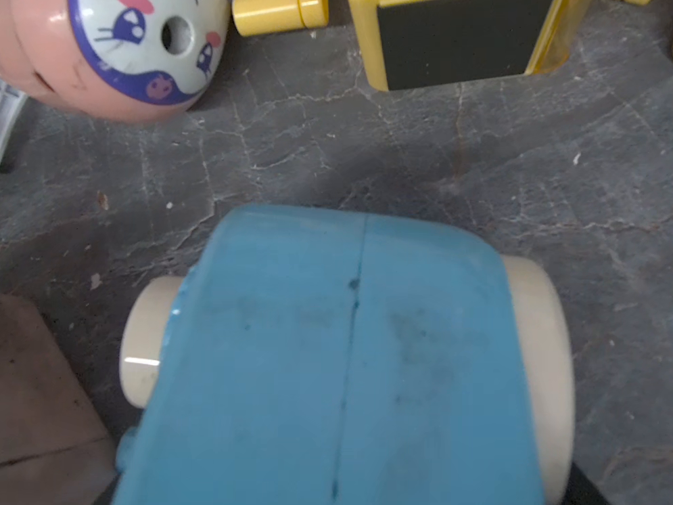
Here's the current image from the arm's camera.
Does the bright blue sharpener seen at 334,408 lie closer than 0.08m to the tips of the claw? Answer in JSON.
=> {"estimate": true}
